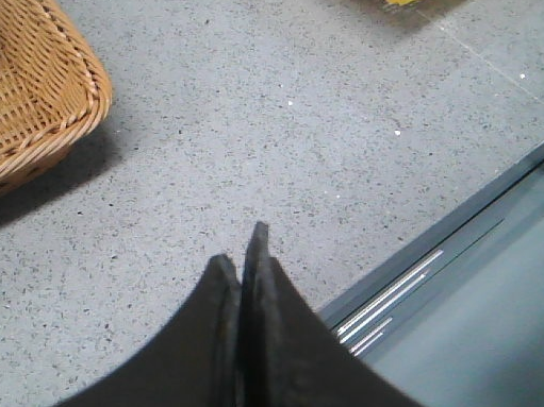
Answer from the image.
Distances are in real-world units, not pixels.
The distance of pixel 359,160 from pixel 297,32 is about 5.3 in.
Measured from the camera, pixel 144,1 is 17.3 in away.
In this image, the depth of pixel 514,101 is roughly 15.5 in.
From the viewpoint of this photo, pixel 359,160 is 14.2 in away.
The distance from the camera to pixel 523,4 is 17.8 in.
